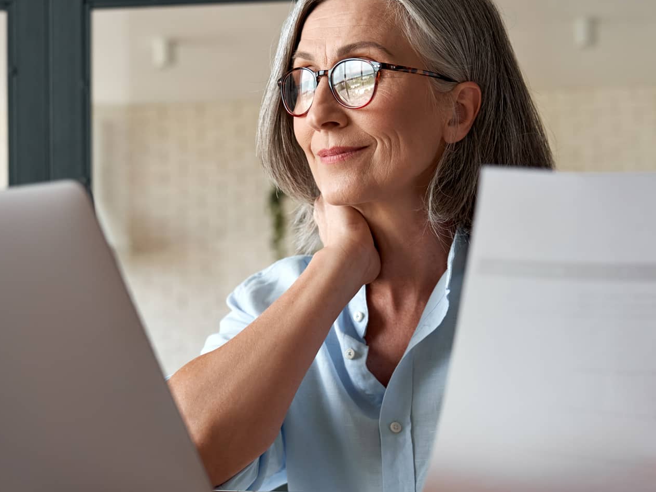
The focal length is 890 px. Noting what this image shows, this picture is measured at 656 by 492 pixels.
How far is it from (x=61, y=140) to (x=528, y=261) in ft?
5.48

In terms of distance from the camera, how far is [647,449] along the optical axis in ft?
1.96

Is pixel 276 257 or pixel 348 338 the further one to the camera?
pixel 276 257

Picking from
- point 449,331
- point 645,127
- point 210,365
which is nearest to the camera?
point 210,365

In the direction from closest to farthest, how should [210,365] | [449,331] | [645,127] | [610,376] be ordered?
[610,376] → [210,365] → [449,331] → [645,127]

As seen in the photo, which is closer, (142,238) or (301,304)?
(301,304)

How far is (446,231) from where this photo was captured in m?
1.34

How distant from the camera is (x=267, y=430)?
1.02 m

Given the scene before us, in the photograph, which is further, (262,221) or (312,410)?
(262,221)

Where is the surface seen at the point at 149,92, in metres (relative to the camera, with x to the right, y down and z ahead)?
(-1.09, -0.94, 5.43)

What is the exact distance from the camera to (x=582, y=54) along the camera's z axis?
4828mm

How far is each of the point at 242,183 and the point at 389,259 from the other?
14.5 feet

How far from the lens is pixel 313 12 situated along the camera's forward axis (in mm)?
1347

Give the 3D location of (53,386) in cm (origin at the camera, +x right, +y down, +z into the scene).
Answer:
(-19, 10, 61)

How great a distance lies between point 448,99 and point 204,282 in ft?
15.0

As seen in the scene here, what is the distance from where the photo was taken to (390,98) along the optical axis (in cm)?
125

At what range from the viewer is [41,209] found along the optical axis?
1.81 ft

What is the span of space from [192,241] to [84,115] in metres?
3.74

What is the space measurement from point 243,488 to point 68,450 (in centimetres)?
60

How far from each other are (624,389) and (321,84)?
0.78 metres

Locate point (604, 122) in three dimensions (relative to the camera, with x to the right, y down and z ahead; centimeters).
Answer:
(170, -76, 552)

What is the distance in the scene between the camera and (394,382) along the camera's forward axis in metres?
1.18

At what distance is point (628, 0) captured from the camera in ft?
8.19
